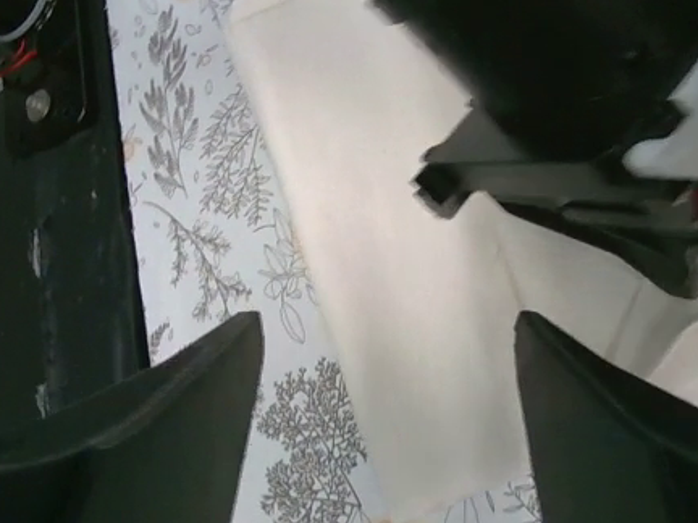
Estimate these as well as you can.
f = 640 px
Q1. Which is farther away in this picture, the surface at (x=272, y=452) or the surface at (x=58, y=165)?
A1. the surface at (x=58, y=165)

Q2. What's the distance between the surface at (x=272, y=452) and the surface at (x=475, y=244)? Roughly is fine.
A2. approximately 126 millimeters

Q3. how far the surface at (x=600, y=515) from the surface at (x=44, y=129)
Roughly is fine.
A3. approximately 387 millimeters

Q4. Which is at a greater distance from the camera, the surface at (x=651, y=37) or the surface at (x=475, y=244)?
A4. the surface at (x=475, y=244)

Q5. Which is closest to the camera between the surface at (x=44, y=129) and the surface at (x=600, y=515)?
A5. the surface at (x=600, y=515)

Q6. i need the depth for the surface at (x=152, y=312)
Roughly is fine.
A6. approximately 325 millimeters

Q7. If you measured straight from the surface at (x=58, y=165) to the surface at (x=152, y=312) with a ruler, what would you get? Roughly is fine.
A7. approximately 122 millimeters

